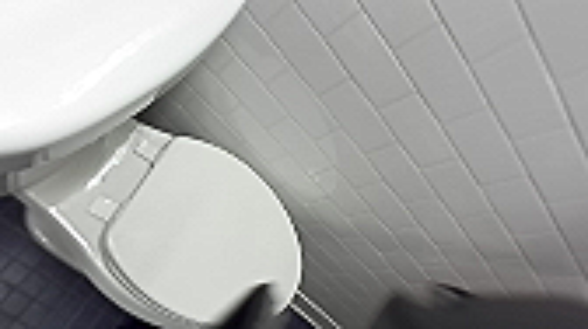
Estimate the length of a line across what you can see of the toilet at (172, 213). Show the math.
True span ≈ 35.5 cm
Edges: (109, 296), (220, 152)
Span in pixels = √((220 − 109)² + (296 − 152)²) = 182 px
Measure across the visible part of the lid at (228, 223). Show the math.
True span ≈ 34.0 cm
Edges: (167, 305), (262, 179)
Span in pixels = √((262 − 167)² + (305 − 179)²) = 158 px
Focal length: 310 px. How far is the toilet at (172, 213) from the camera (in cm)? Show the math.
Distance from the camera = focal length × true span ÷ span in pixels = 310 × 35.5 ÷ 182 = 60.5 cm
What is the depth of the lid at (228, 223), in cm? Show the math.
Distance from the camera = focal length × true span ÷ span in pixels = 310 × 34.0 ÷ 158 = 66.7 cm
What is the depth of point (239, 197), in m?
0.74
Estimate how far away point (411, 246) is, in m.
0.76
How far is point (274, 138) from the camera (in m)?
0.69
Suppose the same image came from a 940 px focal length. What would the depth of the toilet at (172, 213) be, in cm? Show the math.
Distance from the camera = focal length × true span ÷ span in pixels = 940 × 35.5 ÷ 182 = 183.4 cm
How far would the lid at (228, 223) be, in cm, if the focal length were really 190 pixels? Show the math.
Distance from the camera = focal length × true span ÷ span in pixels = 190 × 34.0 ÷ 158 = 40.9 cm
